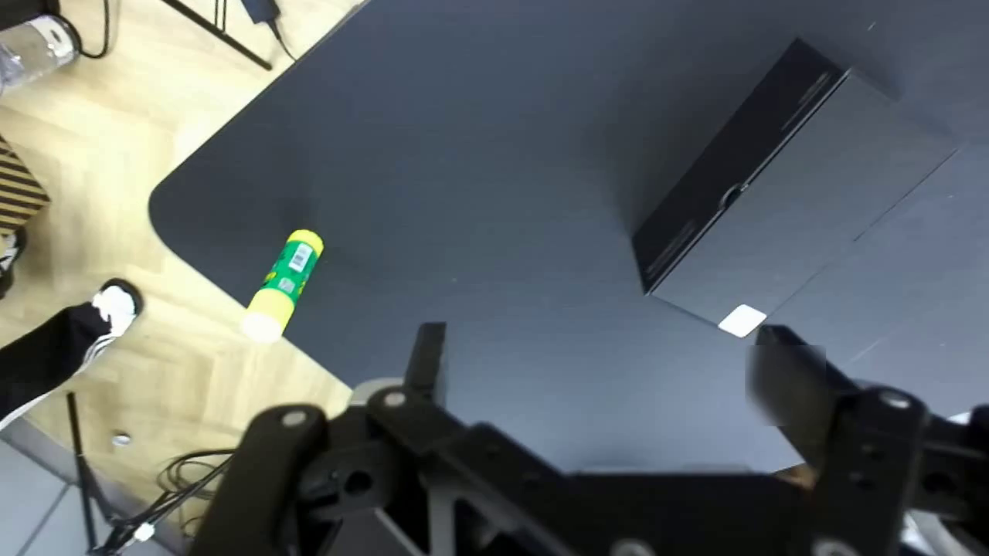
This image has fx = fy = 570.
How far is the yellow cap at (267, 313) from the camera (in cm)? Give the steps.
Physical size ≈ 4.1 cm
Endpoints: (254, 340), (279, 290)
Apparent size = √((279 − 254)² + (340 − 290)²) = 56 px
Depth = focal length × physical size ÷ apparent size = 570 × 4.1 ÷ 56 = 41.7 cm
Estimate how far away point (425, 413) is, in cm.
11.1
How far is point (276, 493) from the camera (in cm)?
8.8
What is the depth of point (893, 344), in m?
0.566
